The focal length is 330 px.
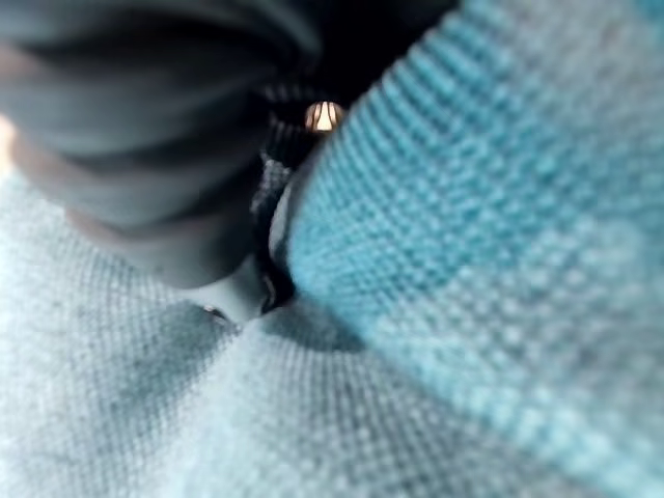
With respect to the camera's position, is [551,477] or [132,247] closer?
[551,477]

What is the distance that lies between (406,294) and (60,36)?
6.1cm

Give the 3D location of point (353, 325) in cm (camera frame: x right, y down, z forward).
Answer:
(0.8, 1.3, 7.2)

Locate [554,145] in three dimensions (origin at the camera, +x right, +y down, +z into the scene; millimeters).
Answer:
(31, -16, 43)

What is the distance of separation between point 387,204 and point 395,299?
1.8 cm

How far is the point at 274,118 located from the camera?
10.3 cm

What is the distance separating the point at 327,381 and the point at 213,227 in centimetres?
3.9

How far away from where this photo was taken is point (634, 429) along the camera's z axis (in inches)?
1.40

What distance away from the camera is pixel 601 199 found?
4.1 cm

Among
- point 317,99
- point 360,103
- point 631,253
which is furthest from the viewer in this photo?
point 317,99

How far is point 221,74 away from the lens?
1.92 inches

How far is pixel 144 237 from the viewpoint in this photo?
0.210 ft

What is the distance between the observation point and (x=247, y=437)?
0.066 meters

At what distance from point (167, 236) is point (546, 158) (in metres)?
0.063

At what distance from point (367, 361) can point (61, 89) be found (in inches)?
2.59

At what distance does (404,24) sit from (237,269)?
0.060 meters

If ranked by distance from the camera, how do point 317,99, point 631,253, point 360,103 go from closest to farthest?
1. point 631,253
2. point 360,103
3. point 317,99

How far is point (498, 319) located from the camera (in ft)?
0.156

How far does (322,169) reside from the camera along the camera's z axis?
6.8 cm

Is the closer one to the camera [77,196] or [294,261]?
[77,196]

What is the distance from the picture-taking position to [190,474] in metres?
0.077

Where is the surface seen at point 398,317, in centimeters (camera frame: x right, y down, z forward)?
(1.6, 1.0, 6.2)
